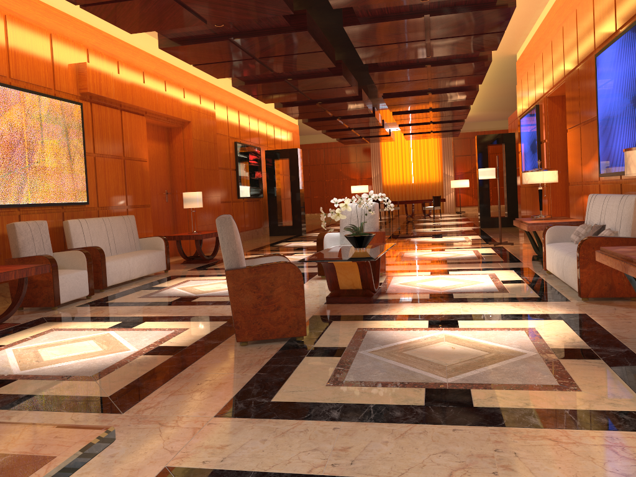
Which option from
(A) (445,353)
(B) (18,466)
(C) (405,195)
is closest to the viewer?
(B) (18,466)

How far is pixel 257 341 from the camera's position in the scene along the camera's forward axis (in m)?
4.15

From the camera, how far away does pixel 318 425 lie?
102 inches

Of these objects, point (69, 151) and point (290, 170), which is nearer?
point (69, 151)

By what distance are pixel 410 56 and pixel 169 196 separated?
5533 millimetres

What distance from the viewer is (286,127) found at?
1922 centimetres

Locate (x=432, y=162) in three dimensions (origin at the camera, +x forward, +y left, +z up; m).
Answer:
(26.17, -5.45, 2.57)

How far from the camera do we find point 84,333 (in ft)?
15.5

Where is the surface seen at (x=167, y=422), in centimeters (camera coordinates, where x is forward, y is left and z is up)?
(271, 74, -101)

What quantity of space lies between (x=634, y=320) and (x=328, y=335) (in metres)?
2.34

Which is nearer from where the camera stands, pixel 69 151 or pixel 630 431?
pixel 630 431

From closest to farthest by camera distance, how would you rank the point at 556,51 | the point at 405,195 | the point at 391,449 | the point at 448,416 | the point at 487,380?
the point at 391,449, the point at 448,416, the point at 487,380, the point at 556,51, the point at 405,195

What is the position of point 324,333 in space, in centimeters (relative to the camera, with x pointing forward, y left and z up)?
(431, -5, -91)

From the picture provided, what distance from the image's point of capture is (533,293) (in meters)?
5.47

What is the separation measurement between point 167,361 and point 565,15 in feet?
24.8

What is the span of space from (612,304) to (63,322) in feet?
16.4

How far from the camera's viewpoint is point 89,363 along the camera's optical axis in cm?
382

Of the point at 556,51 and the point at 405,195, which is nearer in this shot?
the point at 556,51

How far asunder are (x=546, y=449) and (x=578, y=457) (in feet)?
0.39

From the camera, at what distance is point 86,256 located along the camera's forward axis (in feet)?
21.2

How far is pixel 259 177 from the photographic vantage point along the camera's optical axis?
15707 millimetres

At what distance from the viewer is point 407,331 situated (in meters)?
4.23

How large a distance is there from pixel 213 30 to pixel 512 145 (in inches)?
382
